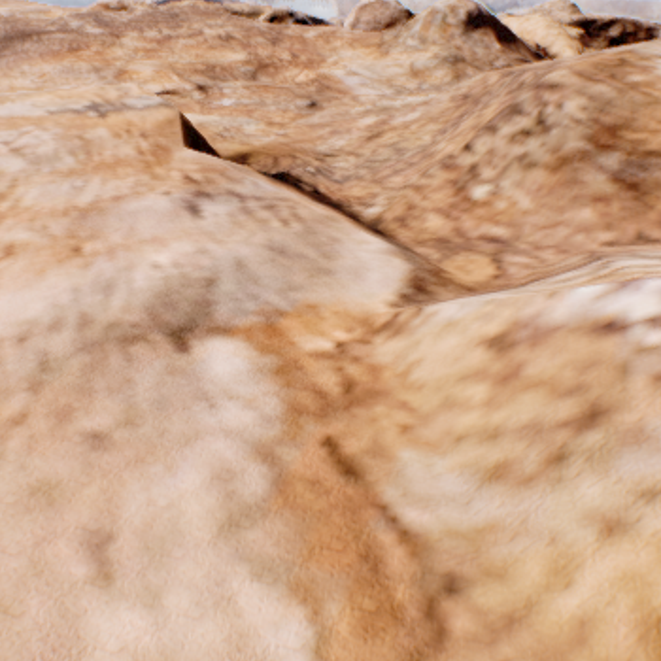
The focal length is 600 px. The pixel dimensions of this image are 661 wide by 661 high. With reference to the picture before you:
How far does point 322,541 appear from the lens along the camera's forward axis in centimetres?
256

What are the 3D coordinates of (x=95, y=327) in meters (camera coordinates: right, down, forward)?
(-1.46, -0.02, 3.60)

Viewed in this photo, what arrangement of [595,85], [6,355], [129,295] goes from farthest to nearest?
1. [595,85]
2. [129,295]
3. [6,355]

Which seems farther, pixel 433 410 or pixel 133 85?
pixel 133 85

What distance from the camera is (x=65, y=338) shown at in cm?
347

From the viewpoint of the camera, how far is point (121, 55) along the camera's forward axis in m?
16.6

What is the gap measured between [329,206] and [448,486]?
14.5ft

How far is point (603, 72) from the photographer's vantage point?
668cm

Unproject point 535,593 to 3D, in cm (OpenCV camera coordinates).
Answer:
(68, 88, 241)

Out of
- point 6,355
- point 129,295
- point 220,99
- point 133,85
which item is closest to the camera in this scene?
point 6,355

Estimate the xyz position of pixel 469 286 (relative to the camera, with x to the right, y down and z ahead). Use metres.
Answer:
(1.06, -0.39, 5.01)

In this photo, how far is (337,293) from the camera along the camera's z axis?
448cm

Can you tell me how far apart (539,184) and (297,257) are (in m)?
2.71

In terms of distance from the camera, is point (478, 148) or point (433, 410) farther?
point (478, 148)

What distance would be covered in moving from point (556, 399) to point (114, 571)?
6.62 feet

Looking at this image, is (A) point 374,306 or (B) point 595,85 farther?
(B) point 595,85

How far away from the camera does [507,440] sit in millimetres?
2942

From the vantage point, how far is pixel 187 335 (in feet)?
12.2

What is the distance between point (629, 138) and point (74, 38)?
16994 millimetres

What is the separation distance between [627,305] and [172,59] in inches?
697

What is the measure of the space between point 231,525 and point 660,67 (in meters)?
6.85

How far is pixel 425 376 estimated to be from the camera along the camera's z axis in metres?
3.53

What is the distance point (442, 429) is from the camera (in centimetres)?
318
